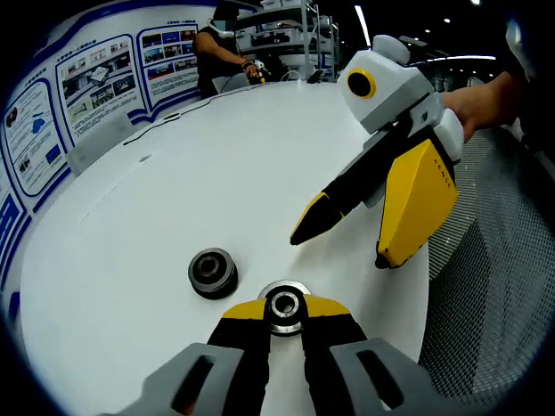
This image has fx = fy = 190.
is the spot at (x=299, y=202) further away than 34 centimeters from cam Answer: No.
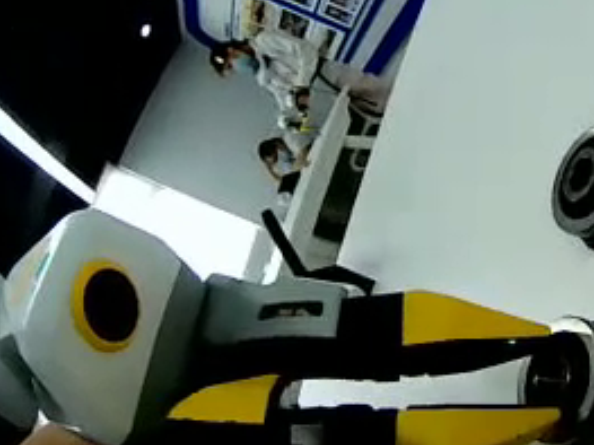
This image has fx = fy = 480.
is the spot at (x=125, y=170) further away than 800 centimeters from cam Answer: No.
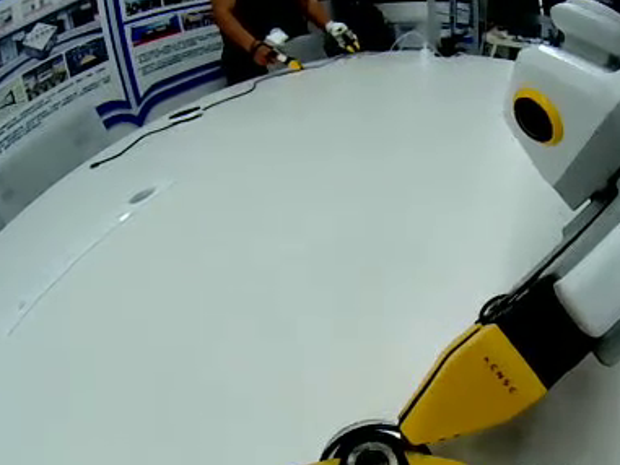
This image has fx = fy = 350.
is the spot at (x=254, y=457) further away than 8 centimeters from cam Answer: Yes.
